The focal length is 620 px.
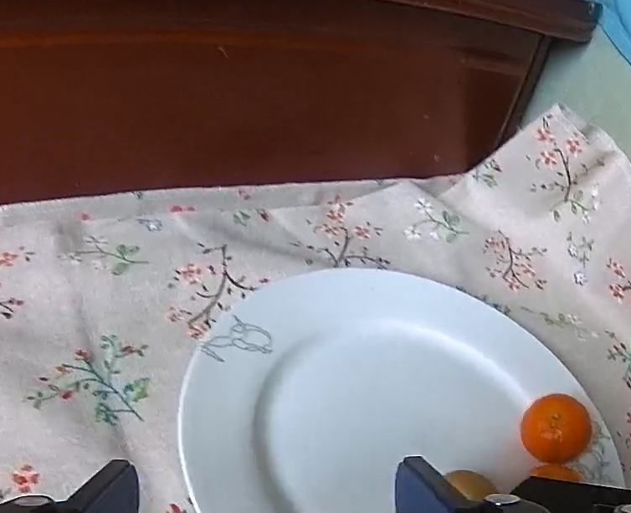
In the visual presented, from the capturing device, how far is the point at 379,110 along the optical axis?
36.2 centimetres

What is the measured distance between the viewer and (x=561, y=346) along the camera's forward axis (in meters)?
0.333

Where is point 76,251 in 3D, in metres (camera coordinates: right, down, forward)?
(-0.116, -0.004, 0.289)

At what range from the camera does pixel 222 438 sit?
0.226 metres

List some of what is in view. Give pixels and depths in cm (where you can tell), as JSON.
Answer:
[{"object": "kiwi", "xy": [468, 483]}, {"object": "wooden cabinet", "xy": [135, 77], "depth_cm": 28.4}, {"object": "plate", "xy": [318, 412], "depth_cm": 25.8}, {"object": "orange", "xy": [556, 426], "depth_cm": 25.3}]

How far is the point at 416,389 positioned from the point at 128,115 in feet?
0.632

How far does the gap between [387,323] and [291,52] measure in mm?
146

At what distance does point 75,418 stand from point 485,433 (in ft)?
0.592

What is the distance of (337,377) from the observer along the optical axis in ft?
0.904

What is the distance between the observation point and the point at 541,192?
388 millimetres

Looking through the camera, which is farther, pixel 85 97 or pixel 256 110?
pixel 256 110

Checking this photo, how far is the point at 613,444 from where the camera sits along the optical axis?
29.2cm

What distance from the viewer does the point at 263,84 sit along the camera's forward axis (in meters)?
0.318

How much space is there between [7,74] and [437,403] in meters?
0.249

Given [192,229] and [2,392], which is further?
[192,229]

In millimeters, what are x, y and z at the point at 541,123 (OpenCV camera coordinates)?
(137, -82, 356)

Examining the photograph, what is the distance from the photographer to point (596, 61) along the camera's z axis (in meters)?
0.371

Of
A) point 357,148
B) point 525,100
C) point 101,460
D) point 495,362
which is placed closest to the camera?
point 101,460
